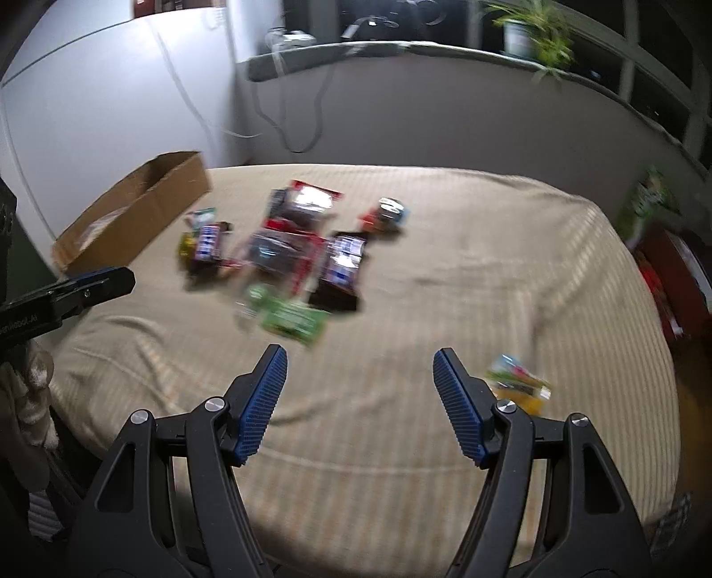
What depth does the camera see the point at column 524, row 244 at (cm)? 24 cm
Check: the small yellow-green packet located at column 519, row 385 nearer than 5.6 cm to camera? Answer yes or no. no
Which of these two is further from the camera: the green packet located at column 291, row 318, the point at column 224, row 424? the green packet located at column 291, row 318
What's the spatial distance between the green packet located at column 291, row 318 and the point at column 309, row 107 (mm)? 632 mm
